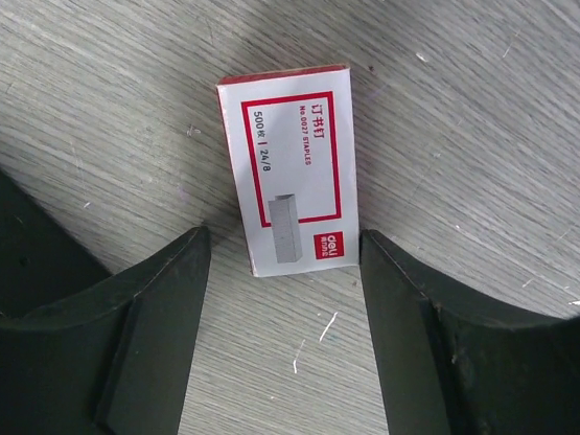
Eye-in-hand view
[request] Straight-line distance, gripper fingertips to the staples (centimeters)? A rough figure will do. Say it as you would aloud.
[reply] Three centimetres.
